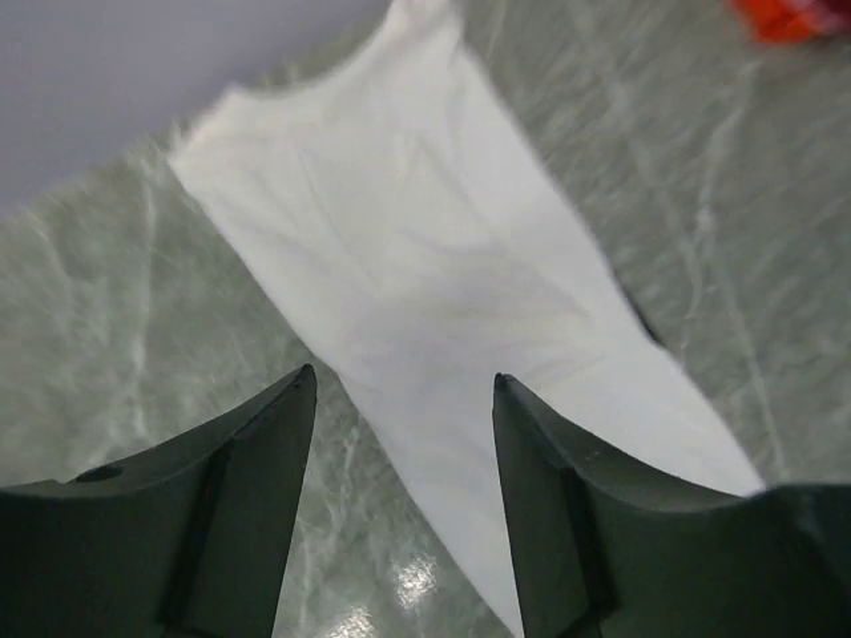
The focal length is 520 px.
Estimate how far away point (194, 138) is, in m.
0.338
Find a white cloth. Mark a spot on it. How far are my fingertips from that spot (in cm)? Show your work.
Where the fingertips would meet: at (402, 384), depth ≈ 14.9 cm
White cloth: at (382, 196), depth ≈ 34.6 cm
Forward = object depth − fingertip depth = 34.6 − 14.9 = 19.7 cm
Right of the fingertips ≈ -2.2 cm
Down from the fingertips ≈ -10.2 cm
Distance = √(forward² + right² + down²) = √(19.7² + (-2.2)² + (-10.2)²) = 22.3 cm
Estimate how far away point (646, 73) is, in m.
0.408
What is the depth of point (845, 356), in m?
0.406
